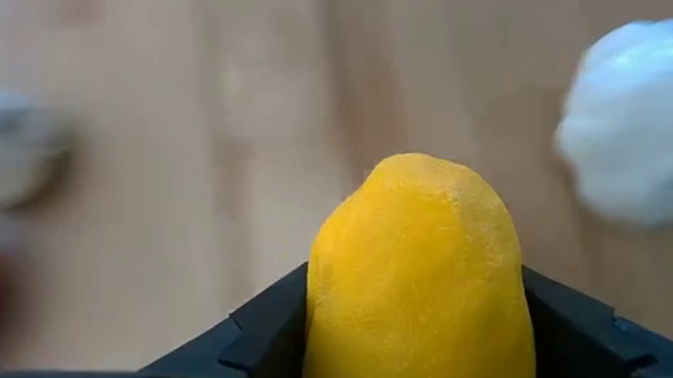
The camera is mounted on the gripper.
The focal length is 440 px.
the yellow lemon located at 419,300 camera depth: 6.9 cm.
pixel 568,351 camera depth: 6.7 cm.
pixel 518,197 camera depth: 14.0 cm.
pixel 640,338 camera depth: 6.1 cm.
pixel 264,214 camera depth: 15.8 cm.
